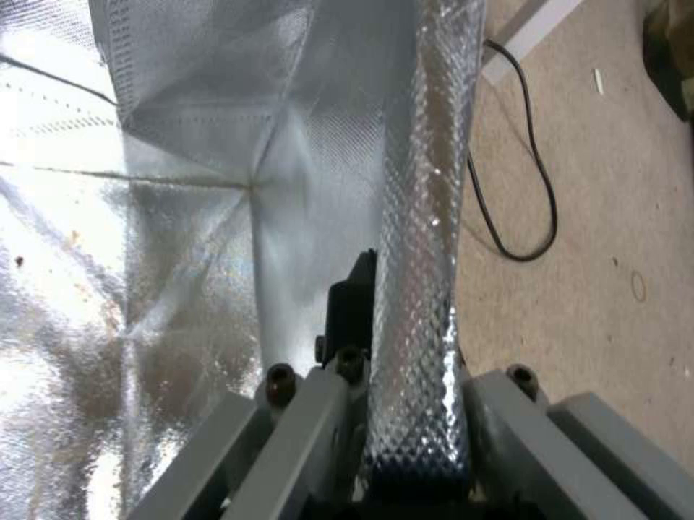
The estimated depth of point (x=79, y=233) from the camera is 249 millimetres.
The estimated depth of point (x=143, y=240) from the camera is 268 millimetres.
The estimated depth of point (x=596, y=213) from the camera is 554 millimetres.
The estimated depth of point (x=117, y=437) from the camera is 240 millimetres.
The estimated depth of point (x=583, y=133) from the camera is 594 millimetres.
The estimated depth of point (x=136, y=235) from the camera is 266 millimetres.
